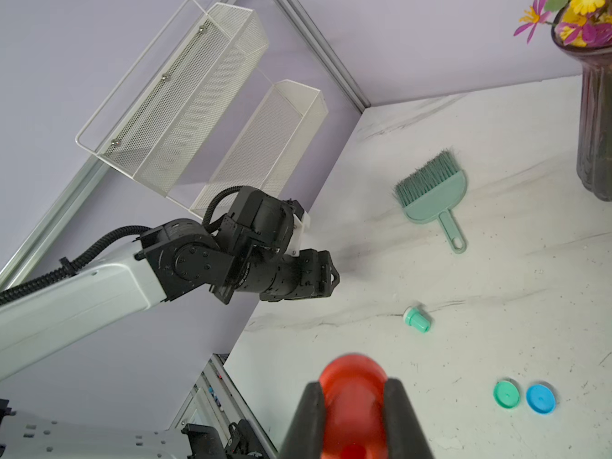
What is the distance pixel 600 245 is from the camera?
1.016 ft

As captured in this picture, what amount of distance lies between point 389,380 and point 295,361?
0.528 meters

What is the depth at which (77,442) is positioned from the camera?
36.6cm

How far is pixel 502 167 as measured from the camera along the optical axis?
1.461 ft

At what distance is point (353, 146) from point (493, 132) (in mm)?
358

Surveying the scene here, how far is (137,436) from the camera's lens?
409 mm

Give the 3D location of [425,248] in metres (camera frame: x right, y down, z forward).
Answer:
(0.199, 0.029, 0.483)

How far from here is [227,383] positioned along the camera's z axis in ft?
2.290

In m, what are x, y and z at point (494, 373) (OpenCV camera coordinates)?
(0.224, 0.159, 0.336)

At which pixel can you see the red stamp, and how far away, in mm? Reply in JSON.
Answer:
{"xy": [351, 430], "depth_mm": 72}

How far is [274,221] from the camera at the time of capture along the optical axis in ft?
1.273

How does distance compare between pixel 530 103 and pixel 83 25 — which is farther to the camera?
pixel 83 25

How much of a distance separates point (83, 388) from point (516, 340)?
0.769 metres

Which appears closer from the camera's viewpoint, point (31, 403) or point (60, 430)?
point (60, 430)

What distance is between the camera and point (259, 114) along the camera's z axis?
0.693 metres

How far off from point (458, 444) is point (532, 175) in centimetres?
35.0

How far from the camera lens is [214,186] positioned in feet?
2.217
